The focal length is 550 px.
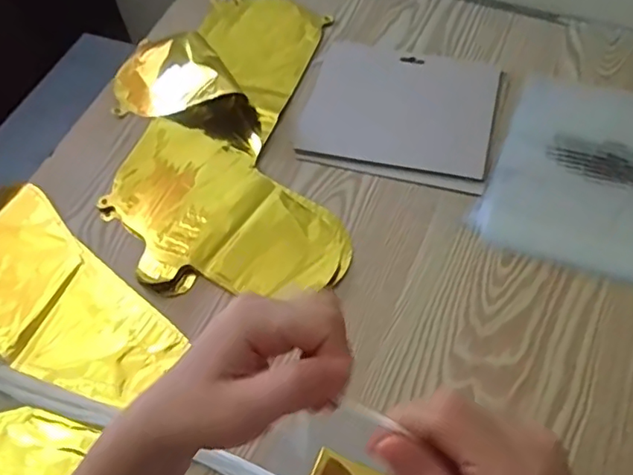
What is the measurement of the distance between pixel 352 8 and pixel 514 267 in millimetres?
404

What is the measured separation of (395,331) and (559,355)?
13.7 cm

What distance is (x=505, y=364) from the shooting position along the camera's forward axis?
1.460 ft

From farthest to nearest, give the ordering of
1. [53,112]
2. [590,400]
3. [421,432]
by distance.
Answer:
[53,112] > [590,400] > [421,432]

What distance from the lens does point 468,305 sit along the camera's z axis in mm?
480

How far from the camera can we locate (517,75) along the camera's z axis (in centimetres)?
65.0

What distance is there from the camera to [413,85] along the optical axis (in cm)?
64.8

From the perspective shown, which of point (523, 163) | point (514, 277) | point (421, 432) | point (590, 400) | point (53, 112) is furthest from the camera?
point (53, 112)

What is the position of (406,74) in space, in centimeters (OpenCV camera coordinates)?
(10.0, -17.6, 65.5)

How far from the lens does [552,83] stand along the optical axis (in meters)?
0.638

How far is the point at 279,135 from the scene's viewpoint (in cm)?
61.0

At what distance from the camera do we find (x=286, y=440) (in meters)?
0.467

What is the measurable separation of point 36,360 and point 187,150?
259 millimetres

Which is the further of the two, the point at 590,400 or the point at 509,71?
the point at 509,71

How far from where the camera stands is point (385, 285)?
496 millimetres

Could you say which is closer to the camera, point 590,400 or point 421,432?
point 421,432

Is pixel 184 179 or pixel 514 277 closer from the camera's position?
pixel 514 277

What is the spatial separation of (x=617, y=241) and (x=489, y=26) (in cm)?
32.9

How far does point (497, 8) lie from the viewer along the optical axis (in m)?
0.729

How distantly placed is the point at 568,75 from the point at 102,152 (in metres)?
0.515

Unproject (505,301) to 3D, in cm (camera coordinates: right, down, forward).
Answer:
(16.6, 5.9, 48.0)

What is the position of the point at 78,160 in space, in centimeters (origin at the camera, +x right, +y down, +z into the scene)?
(-25.3, -7.7, 61.1)

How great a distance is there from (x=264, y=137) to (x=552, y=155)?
0.959ft
